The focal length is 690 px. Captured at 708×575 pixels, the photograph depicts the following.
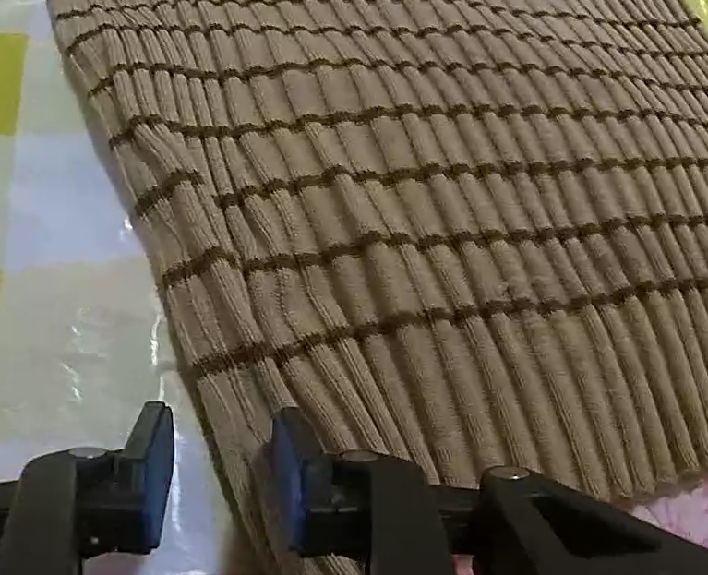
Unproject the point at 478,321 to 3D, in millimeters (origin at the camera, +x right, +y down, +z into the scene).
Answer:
(38, 10, 207)

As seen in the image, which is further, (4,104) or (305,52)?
(305,52)

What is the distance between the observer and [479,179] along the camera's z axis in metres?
0.242

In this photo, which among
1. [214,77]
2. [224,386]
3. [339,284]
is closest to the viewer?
[224,386]

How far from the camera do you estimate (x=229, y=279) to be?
19.3cm

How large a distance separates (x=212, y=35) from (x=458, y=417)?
0.566 feet

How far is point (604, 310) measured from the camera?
22.1cm

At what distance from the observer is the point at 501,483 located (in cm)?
9.8

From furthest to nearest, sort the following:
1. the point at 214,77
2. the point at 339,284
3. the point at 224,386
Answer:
the point at 214,77 > the point at 339,284 > the point at 224,386

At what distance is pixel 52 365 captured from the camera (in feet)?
0.563

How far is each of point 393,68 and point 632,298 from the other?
0.128m

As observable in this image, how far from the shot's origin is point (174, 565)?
0.152m

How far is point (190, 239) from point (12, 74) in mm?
109

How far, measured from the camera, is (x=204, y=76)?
0.240m

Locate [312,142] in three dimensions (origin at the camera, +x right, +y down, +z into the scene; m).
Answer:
(-0.014, -0.050, 0.233)

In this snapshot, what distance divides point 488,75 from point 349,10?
0.069 m

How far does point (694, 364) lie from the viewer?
219 mm

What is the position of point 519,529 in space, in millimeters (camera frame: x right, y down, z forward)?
(22, 31, 84)

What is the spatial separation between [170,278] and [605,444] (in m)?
0.139

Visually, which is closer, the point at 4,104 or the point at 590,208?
the point at 4,104

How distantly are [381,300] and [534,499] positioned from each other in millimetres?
115

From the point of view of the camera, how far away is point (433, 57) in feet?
0.893

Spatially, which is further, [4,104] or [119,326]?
[4,104]
